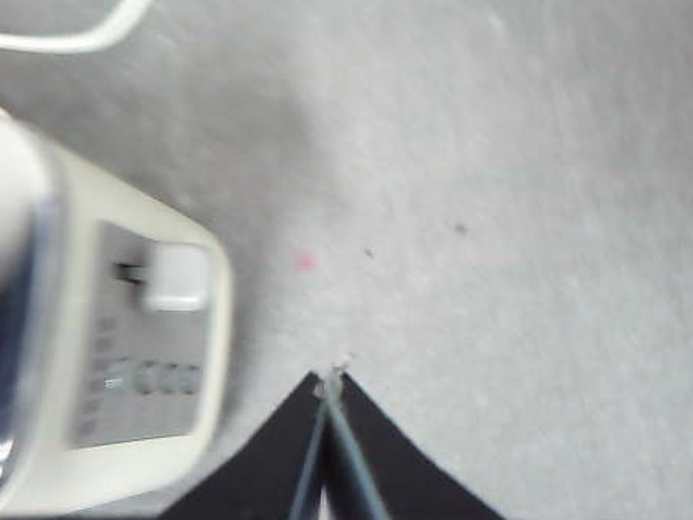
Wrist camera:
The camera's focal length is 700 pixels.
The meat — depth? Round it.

I can't find the meat in this picture.

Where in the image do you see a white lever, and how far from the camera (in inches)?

<174, 278>, 11 inches

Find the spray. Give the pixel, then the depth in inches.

The camera can't see the spray from here.

